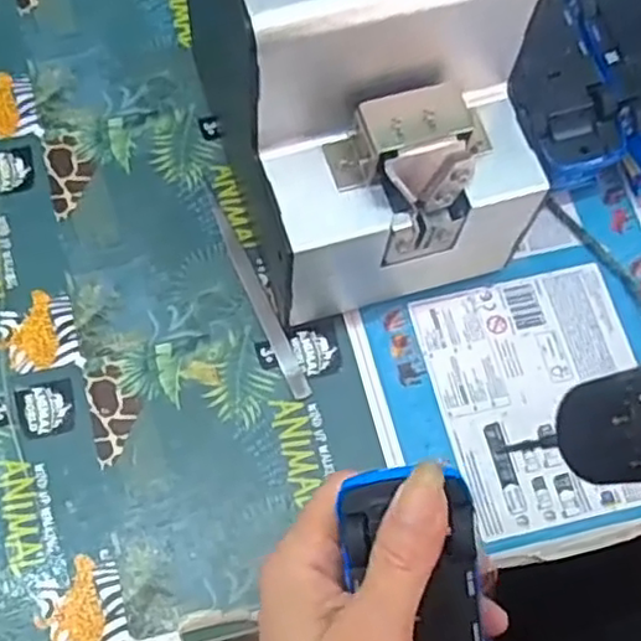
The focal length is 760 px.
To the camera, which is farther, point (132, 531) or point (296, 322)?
point (296, 322)

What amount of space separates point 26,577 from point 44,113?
26.6cm

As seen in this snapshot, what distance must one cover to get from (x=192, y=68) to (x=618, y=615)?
0.457 metres

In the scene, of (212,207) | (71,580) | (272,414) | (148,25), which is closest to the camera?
(71,580)

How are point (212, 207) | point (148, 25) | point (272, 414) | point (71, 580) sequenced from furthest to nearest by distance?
point (148, 25) → point (212, 207) → point (272, 414) → point (71, 580)

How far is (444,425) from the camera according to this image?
393 millimetres

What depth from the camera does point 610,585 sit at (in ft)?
1.753

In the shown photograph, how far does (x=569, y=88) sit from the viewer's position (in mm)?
440

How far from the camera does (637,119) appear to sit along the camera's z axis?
17.09 inches

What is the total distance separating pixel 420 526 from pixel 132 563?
0.160 metres

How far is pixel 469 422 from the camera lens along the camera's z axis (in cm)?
39.5

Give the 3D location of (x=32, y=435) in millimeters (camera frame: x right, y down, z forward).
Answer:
(-147, 60, 375)

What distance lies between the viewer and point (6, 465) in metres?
0.367

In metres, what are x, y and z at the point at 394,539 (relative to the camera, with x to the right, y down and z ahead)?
(0.026, 0.079, 0.266)

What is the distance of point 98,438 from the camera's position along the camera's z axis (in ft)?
1.236

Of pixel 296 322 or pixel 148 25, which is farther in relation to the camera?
pixel 148 25

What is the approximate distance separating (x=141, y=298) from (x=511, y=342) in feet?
0.653

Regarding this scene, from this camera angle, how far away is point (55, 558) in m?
0.349

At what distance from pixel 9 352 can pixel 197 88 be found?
19.1cm

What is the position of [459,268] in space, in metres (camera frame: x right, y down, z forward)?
(0.073, -0.024, 0.421)

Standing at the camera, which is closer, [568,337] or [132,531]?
[132,531]

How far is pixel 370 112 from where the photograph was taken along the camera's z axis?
0.345m

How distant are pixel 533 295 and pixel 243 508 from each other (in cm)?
19.6
